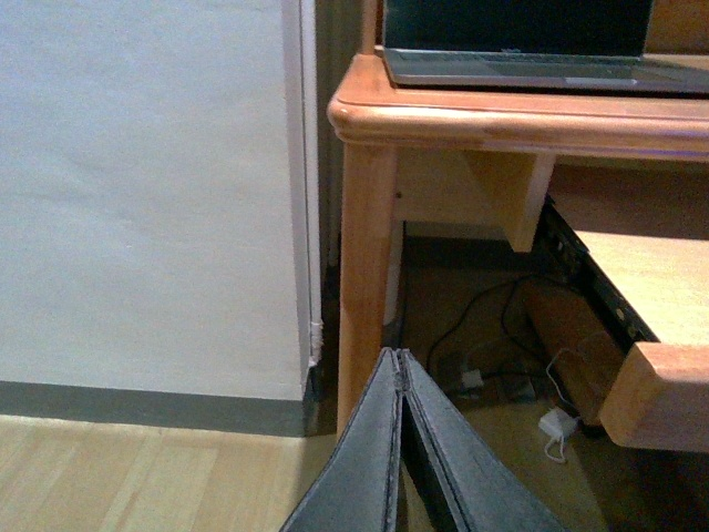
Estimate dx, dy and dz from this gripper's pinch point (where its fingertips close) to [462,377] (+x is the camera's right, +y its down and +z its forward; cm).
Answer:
(24.9, 22.8, 95.0)

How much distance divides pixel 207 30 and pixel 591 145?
479 millimetres

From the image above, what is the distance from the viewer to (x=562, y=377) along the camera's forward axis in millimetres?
1037

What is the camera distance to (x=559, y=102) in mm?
301

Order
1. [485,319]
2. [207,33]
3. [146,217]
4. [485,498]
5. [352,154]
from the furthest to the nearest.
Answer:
[485,319] → [146,217] → [207,33] → [352,154] → [485,498]

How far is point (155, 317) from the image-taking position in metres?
0.79

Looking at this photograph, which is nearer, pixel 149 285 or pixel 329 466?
pixel 329 466

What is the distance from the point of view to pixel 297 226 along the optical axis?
705 mm

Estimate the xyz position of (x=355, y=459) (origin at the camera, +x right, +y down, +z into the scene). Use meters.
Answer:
(0.000, 0.028, 0.067)

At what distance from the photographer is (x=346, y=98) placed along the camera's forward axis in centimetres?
29.7

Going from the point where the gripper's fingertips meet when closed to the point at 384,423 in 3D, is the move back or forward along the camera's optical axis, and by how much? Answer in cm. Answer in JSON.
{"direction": "back", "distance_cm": 2.8}

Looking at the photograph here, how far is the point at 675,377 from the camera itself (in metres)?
0.17

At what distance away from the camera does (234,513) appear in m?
0.80

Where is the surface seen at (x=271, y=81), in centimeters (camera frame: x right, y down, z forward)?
(-10.8, -25.2, 58.1)

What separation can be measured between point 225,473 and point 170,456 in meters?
0.13

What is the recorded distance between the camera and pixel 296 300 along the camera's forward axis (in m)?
0.77

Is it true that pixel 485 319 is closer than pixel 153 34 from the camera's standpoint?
No

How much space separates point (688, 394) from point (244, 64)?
0.57 m

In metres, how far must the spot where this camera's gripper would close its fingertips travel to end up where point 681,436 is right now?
0.17

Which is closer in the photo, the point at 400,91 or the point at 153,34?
the point at 400,91

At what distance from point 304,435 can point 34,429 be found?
0.58 metres

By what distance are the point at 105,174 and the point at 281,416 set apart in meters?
0.56

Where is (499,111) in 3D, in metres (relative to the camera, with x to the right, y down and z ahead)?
(0.093, -0.103, 0.281)

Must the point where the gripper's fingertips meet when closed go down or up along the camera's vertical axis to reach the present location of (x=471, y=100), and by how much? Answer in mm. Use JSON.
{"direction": "up", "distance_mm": 139}

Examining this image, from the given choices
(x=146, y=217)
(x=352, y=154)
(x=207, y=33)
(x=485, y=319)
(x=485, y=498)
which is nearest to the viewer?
(x=485, y=498)

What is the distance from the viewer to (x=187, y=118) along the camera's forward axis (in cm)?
60.2

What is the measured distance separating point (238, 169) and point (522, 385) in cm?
82.9
